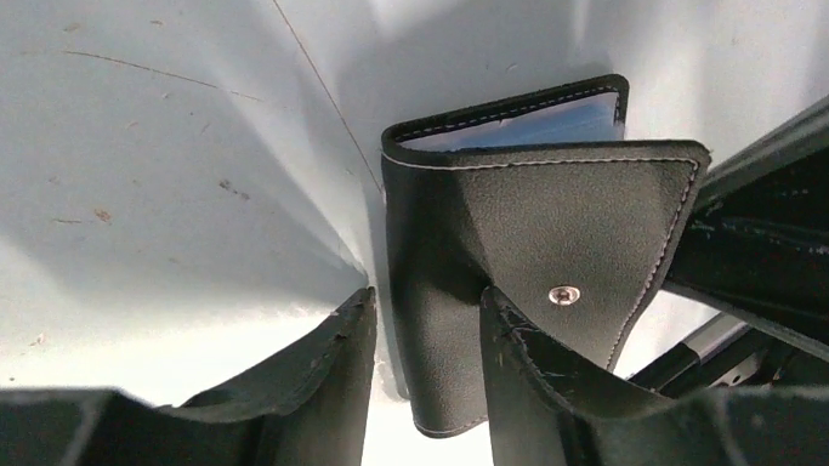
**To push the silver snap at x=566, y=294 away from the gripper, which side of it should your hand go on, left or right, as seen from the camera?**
left

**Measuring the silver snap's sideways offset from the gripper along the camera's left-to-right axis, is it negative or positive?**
positive

